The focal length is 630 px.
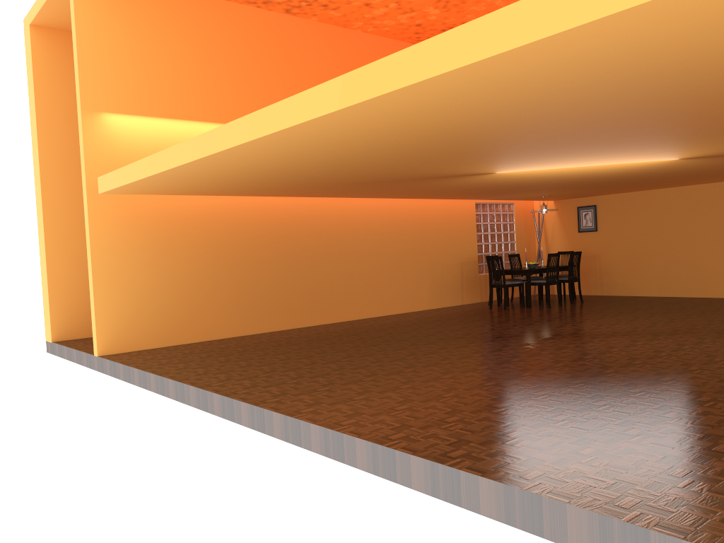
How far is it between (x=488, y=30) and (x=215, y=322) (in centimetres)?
590

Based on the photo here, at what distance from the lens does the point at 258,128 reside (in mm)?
3880

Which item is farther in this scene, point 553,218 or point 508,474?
point 553,218

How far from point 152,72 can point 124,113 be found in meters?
0.61

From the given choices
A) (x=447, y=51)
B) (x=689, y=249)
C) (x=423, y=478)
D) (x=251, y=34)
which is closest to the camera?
(x=447, y=51)

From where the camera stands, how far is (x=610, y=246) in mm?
10640

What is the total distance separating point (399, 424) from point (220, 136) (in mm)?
2258

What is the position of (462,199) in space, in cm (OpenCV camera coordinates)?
(169, -120, 1052)

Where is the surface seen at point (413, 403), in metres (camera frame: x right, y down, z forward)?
(0.32, 0.83, 3.97)

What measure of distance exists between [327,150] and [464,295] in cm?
647

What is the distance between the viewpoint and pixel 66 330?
848 cm

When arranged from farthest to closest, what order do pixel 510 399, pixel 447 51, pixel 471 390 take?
pixel 471 390, pixel 510 399, pixel 447 51

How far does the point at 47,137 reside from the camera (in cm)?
836

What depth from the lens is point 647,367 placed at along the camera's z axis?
4.67 metres

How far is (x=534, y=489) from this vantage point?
2.47 m

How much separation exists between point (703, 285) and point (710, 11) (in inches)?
335

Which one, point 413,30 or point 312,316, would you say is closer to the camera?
point 312,316

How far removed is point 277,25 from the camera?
828cm

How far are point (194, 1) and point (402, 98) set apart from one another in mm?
5529

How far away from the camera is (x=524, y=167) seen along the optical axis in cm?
618

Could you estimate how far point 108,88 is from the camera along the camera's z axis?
690 centimetres

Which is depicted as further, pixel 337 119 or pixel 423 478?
pixel 337 119

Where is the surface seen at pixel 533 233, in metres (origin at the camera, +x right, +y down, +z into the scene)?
(3.21, -0.71, 11.75)
